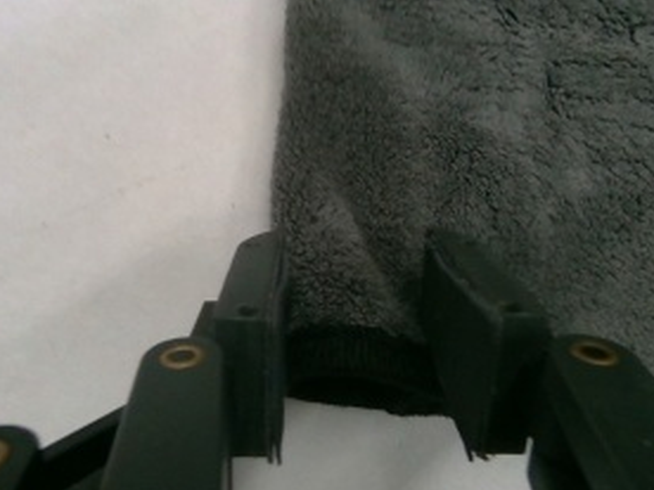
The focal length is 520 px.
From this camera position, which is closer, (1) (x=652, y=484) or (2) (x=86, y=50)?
(1) (x=652, y=484)

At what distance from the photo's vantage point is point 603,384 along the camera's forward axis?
63 mm

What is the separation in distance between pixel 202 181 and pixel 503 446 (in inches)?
3.65

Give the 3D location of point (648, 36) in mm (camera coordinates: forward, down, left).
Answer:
(159, -63, -97)

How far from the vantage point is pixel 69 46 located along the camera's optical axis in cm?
13.7

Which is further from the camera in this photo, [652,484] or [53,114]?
[53,114]

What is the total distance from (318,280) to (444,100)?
0.057 m

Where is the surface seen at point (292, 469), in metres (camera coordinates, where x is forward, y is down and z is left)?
(0.112, 0.049, 0.008)

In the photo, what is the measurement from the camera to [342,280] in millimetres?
96

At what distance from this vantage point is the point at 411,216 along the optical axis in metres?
0.105

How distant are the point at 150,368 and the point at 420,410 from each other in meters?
0.073

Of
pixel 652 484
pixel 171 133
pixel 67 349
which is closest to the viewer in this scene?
pixel 652 484

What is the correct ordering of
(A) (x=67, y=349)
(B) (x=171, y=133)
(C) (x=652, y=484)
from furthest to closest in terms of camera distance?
(B) (x=171, y=133), (A) (x=67, y=349), (C) (x=652, y=484)

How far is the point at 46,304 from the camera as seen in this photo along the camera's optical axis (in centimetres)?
11.1

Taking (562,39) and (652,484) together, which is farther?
(562,39)

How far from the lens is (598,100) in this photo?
14.1cm

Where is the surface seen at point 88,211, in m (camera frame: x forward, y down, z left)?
(0.121, -0.008, 0.058)

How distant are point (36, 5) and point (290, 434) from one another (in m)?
0.134

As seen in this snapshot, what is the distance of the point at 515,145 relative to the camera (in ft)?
0.403

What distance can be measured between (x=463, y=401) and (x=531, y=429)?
0.037ft

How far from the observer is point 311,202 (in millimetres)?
105

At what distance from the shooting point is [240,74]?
147mm

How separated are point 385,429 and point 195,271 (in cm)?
5.8
